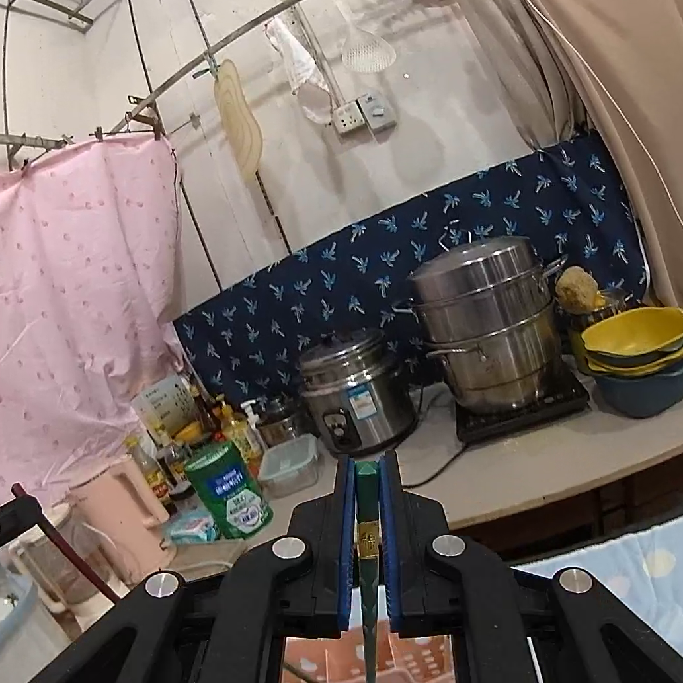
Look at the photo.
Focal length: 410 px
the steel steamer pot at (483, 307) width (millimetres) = 275
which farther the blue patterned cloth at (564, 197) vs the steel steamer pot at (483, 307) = blue patterned cloth
